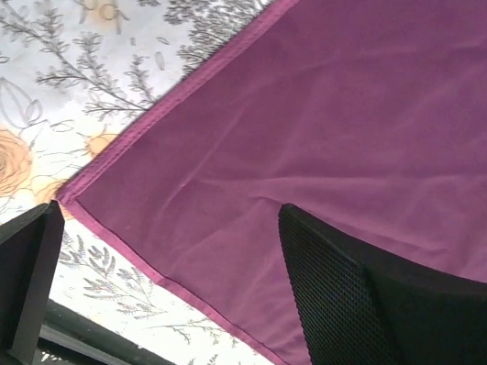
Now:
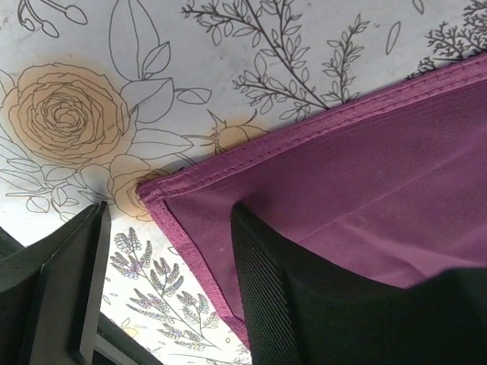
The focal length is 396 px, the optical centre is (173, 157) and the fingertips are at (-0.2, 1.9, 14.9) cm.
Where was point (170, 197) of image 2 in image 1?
[78, 195]
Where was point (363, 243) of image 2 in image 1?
[222, 190]
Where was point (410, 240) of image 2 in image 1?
[247, 177]
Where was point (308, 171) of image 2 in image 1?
[156, 151]
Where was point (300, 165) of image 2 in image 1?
[149, 148]
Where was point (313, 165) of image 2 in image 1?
[156, 146]
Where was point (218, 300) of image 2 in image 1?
[147, 268]
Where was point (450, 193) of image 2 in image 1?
[252, 138]
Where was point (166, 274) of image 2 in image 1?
[101, 258]
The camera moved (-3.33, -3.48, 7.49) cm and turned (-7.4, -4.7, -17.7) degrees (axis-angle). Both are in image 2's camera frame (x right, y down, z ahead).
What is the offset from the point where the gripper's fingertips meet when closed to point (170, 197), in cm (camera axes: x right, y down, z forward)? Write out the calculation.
Match in image 1: (78, 195)
Lens distortion: small
Corrected for the turn = (78, 195) rotated by (7.4, 4.7, 17.7) degrees = (112, 119)
Parallax in y = 119 − 197 = -78 px
Pixels from centre = 119 − 157 = -38 px
Depth = (focal length × move down − pixels from centre × move ahead) ÷ parallax = (396 × (-3.48) − (-38) × 7.49) ÷ (-78) = (-1378.08 − (-284.62)) ÷ (-78) = -1093.46 ÷ (-78) = 14.0 cm
Right of the camera = (x − centre x) × depth ÷ focal length = (170 − 173) × 14.0 ÷ 396 = -0.1 cm
Down from the camera = (y − centre y) × depth ÷ focal length = (197 − 157) × 14.0 ÷ 396 = 1.4 cm
From the fingertips = (right, down, depth) − fingertips = (-0.1, 1.4, 14.0) − (-0.2, 1.9, 14.9) = (0.1, -0.5, -0.9) cm
Between the fingers? yes
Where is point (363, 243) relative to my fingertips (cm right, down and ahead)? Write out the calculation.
Match in image 1: (222, 190)
Lens distortion: small
Corrected for the turn = (222, 190) rotated by (7.4, 4.7, 17.7) degrees = (250, 158)
Parallax in x = 250 − 363 = -113 px
Pixels from centre = 250 − 173 = 77 px
Depth = (focal length × move right − pixels from centre × move ahead) ÷ parallax = (396 × (-3.33) − 77 × 7.49) ÷ (-113) = (-1318.68 − 576.73) ÷ (-113) = -1895.41 ÷ (-113) = 16.8 cm
Right of the camera = (x − centre x) × depth ÷ focal length = (363 − 173) × 16.8 ÷ 396 = 8.1 cm
Down from the camera = (y − centre y) × depth ÷ focal length = (243 − 157) × 16.8 ÷ 396 = 3.6 cm
From the fingertips = (right, down, depth) − fingertips = (8.1, 3.6, 16.8) − (-0.2, 1.9, 14.9) = (8.3, 1.7, 1.9) cm
Between the fingers? no
